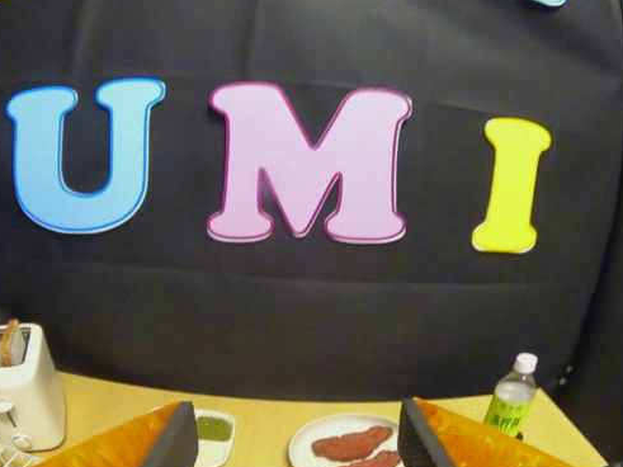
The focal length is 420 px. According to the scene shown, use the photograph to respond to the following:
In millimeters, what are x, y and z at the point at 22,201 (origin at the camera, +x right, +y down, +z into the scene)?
(-542, -72, 643)

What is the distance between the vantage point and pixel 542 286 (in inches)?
31.23

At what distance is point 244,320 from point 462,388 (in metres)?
0.505

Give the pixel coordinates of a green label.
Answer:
[513, 396]

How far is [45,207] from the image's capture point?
2.138 ft

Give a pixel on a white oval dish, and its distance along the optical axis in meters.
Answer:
(352, 457), 0.514 meters

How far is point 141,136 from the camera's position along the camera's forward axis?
0.649m

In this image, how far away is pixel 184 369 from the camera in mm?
737

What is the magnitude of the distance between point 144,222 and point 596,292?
102.1 centimetres

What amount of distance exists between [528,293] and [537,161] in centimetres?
31.6

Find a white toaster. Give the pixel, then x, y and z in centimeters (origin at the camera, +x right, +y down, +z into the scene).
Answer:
(18, 388), at (-37.8, 22.8, 40.1)

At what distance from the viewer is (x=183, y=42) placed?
24.50 inches

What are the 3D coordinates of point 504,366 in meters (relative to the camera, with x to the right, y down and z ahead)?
(0.432, 0.338, 0.816)

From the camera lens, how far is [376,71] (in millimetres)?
667

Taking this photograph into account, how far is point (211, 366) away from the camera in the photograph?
29.14 inches

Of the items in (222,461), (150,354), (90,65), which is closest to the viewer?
(222,461)

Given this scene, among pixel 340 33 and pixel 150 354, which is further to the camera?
pixel 150 354

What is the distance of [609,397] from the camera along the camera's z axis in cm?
74.8

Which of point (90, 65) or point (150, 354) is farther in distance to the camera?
point (150, 354)

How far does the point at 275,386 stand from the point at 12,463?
1.708 feet
